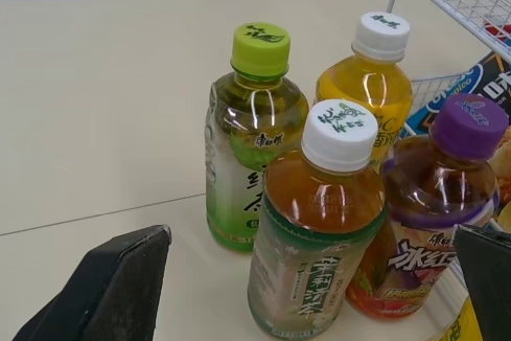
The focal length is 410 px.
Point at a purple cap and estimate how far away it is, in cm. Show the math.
Pixel: (469, 124)
Edges: (440, 111), (497, 141)
Size in pixels = sqrt((497 - 440)**2 + (141 - 111)**2) = 64 px
Actual size ~ 2.8 cm
Depth = focal length * actual size / size in pixels = 410 * 2.8 / 64 = 17.9 cm
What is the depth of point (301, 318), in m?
0.234
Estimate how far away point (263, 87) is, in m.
0.216
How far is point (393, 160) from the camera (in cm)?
21.2
